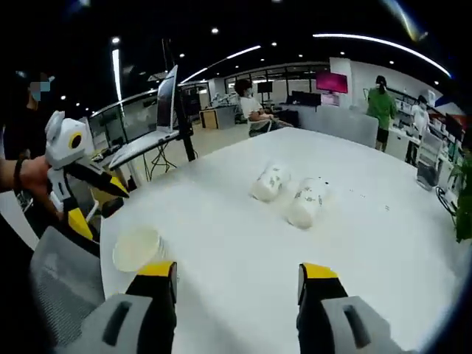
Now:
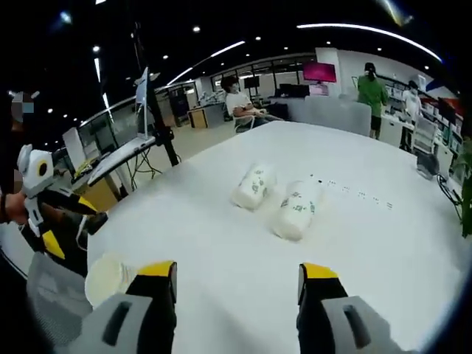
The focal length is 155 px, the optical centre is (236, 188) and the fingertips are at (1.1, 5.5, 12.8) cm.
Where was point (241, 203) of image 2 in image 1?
[258, 195]
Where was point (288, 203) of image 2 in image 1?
[301, 195]
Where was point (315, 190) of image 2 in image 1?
[322, 189]
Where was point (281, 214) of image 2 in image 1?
[294, 205]
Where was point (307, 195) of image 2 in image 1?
[316, 190]
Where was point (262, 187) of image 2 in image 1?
[278, 183]
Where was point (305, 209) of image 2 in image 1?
[314, 201]
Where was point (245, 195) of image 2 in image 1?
[264, 188]
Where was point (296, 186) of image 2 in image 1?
[307, 182]
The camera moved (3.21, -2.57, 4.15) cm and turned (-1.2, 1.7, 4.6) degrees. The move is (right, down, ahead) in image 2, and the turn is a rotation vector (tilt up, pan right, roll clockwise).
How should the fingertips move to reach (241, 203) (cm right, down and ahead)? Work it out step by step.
Match in image 1: (258, 195)
Lens distortion: small
Without the rotation = (258, 195) rotated by (1.2, -1.7, -4.6) degrees = (254, 190)
Shift in x = 254 - 241 = 13 px
Pixels from centre = 254 - 236 = 18 px
Depth = (focal length * move right - pixels from centre * move ahead) / shift = (155 * 3.21 - 18 * 4.15) / 13 = (497.55 - 74.7) / 13 = 422.85 / 13 = 32.5 cm
Right of the camera ≈ 1.0 cm
Down from the camera ≈ 3.0 cm
From the fingertips = (right, down, depth) - fingertips = (1.0, 3.0, 32.5) - (1.1, 5.5, 12.8) = (-0.1, -2.5, 19.7) cm
Is that point where the fingertips would close? no
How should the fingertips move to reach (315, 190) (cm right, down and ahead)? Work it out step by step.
Match in image 1: (322, 189)
Lens distortion: too large to triangulate
Depth by eye ≈ 24.8 cm
Right of the camera ≈ 13.8 cm
Down from the camera ≈ 0.3 cm
From the fingertips = (right, down, depth) - fingertips = (13.8, 0.3, 24.8) - (1.1, 5.5, 12.8) = (12.7, -5.2, 12.0) cm
Is that point where the fingertips would close? no
